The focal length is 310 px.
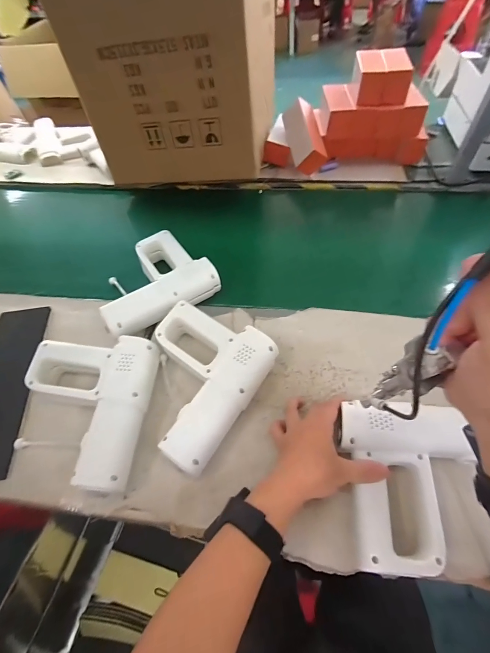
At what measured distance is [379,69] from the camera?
2.358 feet

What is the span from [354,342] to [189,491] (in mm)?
329

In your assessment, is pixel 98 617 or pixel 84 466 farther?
pixel 98 617

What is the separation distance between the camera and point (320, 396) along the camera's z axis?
0.467 meters

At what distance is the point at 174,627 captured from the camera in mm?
251

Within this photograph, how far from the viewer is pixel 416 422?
38.3cm

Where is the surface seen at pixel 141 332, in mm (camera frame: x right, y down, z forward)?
(-185, 11, 554)

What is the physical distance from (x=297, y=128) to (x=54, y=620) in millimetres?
1444

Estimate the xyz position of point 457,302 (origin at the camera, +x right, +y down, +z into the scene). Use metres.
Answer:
(0.119, -0.013, 0.172)

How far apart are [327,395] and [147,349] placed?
0.283 m

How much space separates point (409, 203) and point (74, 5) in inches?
33.11

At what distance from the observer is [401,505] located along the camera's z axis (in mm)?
384

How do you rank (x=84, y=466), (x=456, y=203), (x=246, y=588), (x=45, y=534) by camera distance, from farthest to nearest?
(x=456, y=203) > (x=45, y=534) > (x=84, y=466) > (x=246, y=588)

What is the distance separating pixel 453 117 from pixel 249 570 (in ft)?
3.824

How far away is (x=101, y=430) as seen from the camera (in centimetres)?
40.6

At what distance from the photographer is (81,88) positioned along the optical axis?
64.4 cm

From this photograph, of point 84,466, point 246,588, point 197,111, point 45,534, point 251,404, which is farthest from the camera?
point 45,534

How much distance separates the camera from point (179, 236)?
101.8 cm

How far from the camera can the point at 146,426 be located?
1.457ft

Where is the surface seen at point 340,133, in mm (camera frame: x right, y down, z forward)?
(243, -491, 786)

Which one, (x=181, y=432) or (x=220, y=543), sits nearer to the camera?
(x=220, y=543)

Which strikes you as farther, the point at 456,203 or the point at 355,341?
the point at 456,203

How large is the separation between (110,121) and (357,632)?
1.020 m
